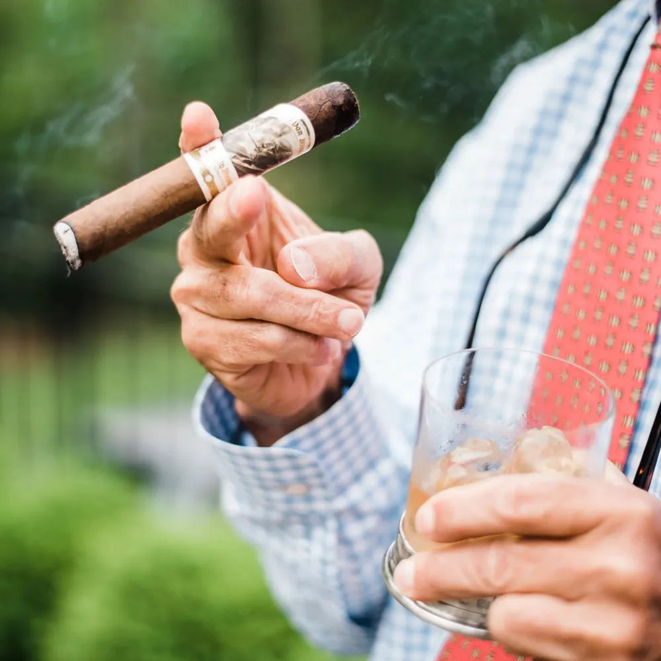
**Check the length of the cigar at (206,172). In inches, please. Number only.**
5.7

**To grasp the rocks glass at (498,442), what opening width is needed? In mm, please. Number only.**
80

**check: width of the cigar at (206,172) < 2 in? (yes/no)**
yes

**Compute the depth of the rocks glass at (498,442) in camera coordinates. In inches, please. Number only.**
18.2

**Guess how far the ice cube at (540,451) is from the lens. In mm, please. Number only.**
445

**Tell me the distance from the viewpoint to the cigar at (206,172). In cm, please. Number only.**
50.0

